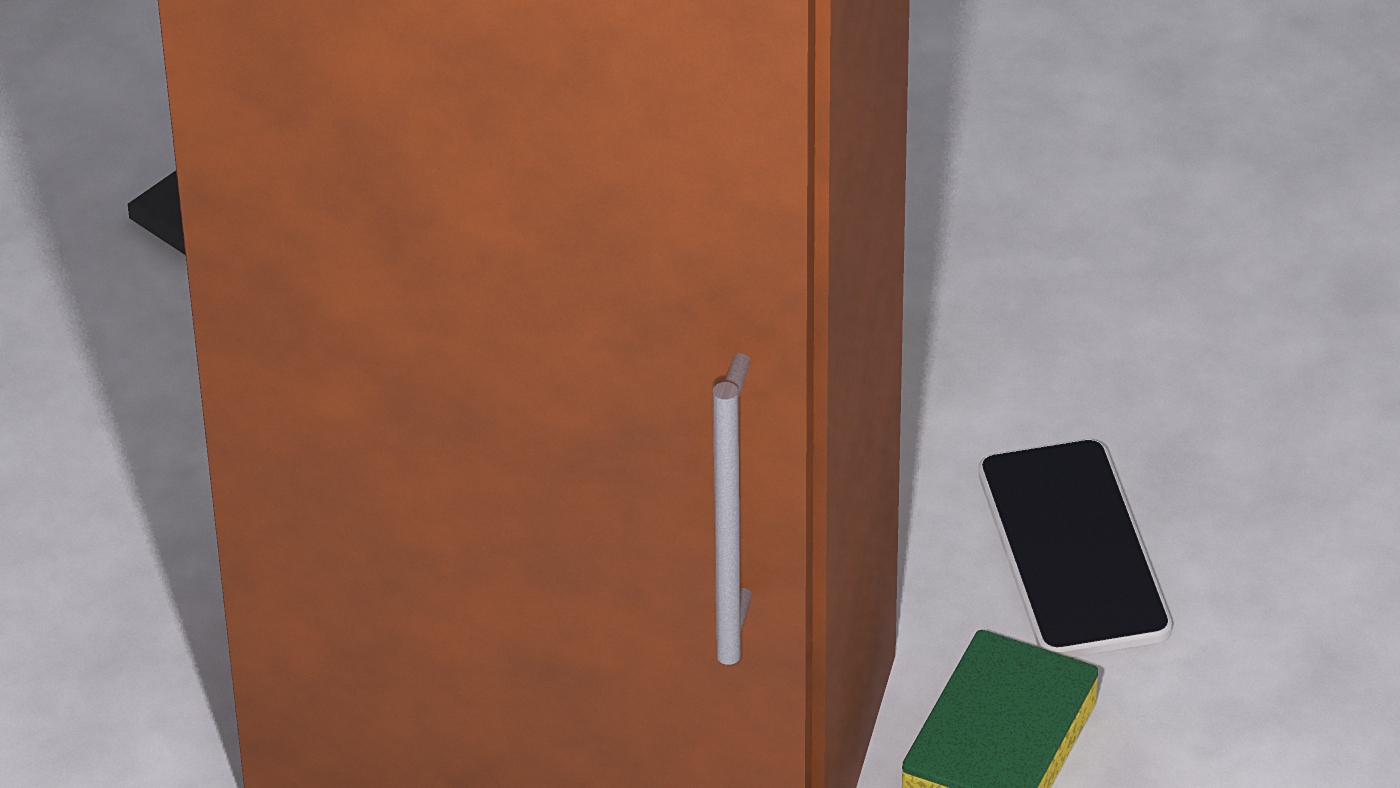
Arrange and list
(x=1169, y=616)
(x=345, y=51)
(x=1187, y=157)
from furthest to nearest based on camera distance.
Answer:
(x=1187, y=157) → (x=1169, y=616) → (x=345, y=51)

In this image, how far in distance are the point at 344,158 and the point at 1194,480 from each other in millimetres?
659

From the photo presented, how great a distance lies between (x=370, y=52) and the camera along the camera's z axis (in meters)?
2.227

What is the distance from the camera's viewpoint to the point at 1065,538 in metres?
2.725

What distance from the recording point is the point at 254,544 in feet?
8.083

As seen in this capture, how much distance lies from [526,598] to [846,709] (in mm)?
187

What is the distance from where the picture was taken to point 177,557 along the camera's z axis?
2735 mm

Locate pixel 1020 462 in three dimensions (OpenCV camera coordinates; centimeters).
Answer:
(16.8, 3.6, 276.5)

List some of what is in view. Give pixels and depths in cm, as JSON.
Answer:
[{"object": "phone", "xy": [1074, 548], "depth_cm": 272.0}]

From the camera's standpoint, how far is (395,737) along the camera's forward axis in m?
2.537

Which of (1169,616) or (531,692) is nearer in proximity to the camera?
(531,692)

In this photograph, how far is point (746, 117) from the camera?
2201mm

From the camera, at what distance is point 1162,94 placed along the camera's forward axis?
9.790 feet

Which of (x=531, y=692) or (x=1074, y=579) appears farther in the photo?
(x=1074, y=579)

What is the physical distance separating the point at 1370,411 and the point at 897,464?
345 mm

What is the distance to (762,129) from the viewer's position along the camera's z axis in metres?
2.203

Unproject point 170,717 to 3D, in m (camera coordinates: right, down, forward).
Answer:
(-0.267, 0.163, 2.655)

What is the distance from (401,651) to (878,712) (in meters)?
0.284
